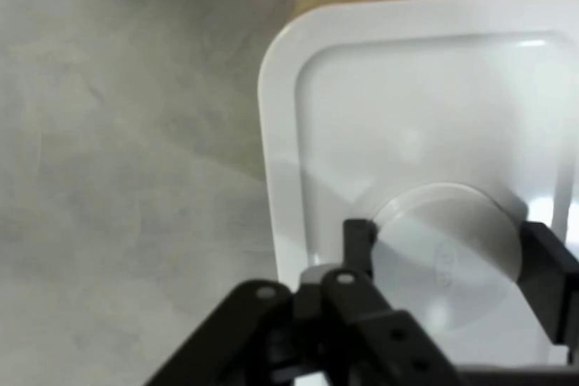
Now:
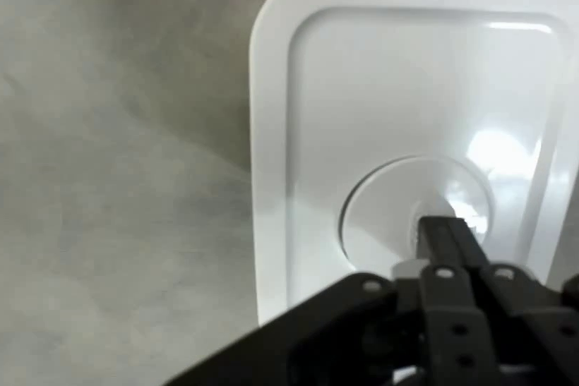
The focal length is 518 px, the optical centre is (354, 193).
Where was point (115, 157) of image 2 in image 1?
[191, 163]
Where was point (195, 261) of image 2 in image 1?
[264, 260]
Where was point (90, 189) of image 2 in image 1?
[167, 194]
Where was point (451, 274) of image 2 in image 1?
on the gripper
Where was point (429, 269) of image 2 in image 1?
on the gripper
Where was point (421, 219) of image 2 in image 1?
moved
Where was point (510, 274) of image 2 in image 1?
on the gripper
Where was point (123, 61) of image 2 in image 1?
[201, 70]
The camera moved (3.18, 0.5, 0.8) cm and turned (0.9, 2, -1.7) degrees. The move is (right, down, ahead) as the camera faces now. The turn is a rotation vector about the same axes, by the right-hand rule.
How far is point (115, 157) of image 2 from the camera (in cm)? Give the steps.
Match in image 1: (191, 163)
Lens distortion: small
Without the rotation = (191, 163) rotated by (-0.9, -2, 1.7) degrees = (172, 166)
Disparity in x = 172 - 115 = 57 px
Pixels from centre = 172 - 354 = -182 px
Depth = (focal length * move right - pixels from centre * move ahead) / disparity = (518 * 3.18 - (-182) * 0.8) / 57 = (1647.24 - (-145.6)) / 57 = 1792.84 / 57 = 31.5 cm
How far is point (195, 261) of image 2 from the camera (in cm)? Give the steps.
Match in image 1: (264, 260)
Lens distortion: small
Without the rotation = (264, 260) rotated by (-0.9, -2, 1.7) degrees = (243, 266)
Disparity in x = 243 - 195 = 48 px
Pixels from centre = 243 - 354 = -111 px
Depth = (focal length * move right - pixels from centre * move ahead) / disparity = (518 * 3.18 - (-111) * 0.8) / 48 = (1647.24 - (-88.8)) / 48 = 1736.04 / 48 = 36.2 cm
